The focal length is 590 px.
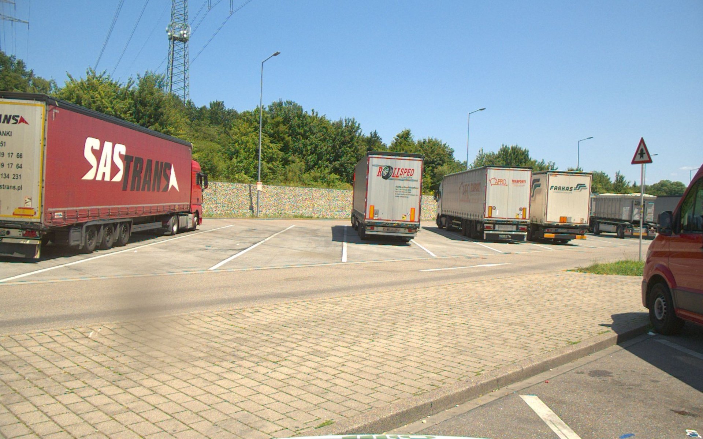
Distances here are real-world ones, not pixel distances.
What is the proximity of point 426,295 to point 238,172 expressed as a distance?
139 ft

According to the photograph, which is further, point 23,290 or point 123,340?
point 23,290

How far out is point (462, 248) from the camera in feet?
88.5

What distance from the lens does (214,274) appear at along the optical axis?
14.4m

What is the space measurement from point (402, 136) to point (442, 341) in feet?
211

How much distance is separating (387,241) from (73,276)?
1739 centimetres

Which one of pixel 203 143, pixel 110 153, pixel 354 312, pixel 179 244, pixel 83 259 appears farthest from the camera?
pixel 203 143

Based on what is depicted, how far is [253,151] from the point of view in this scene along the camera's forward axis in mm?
51003

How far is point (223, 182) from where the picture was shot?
1892 inches

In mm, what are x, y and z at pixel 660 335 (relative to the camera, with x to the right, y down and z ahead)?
(4062, 1529, 7923)

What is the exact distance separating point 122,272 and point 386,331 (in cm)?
923

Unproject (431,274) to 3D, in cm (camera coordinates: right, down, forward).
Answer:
(186, 141, 1487)

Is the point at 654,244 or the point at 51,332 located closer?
the point at 51,332

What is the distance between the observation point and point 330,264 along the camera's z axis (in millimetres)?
18139

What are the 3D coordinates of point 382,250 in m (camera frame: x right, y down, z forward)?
(1.02, 1.32, 23.61)

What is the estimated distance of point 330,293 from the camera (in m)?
10.9

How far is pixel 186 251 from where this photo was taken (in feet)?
63.6

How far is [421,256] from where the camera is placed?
72.3 ft

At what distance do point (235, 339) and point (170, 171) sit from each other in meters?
19.7

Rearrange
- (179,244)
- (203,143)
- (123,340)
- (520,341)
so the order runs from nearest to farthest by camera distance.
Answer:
1. (123,340)
2. (520,341)
3. (179,244)
4. (203,143)

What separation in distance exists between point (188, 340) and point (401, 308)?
136 inches

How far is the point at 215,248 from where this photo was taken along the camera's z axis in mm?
21368

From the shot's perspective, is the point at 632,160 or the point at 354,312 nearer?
the point at 354,312
